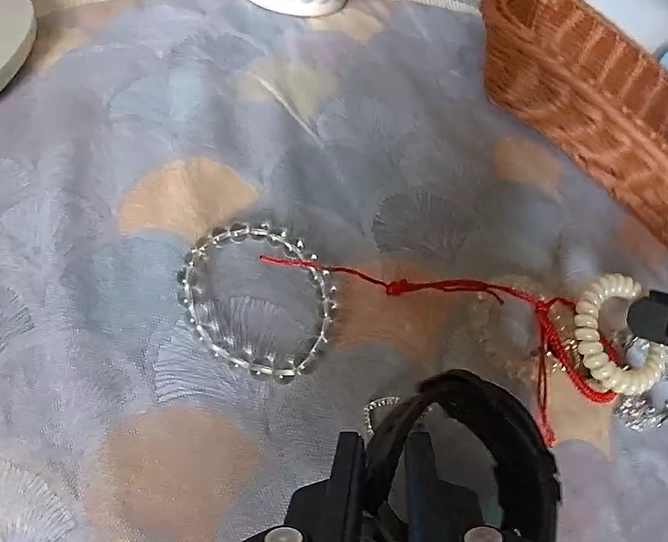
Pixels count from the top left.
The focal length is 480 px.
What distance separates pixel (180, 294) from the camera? Approximately 164 millimeters.
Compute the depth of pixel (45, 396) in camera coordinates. Approximately 132 millimeters.
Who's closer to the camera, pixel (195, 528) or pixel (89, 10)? Pixel (195, 528).
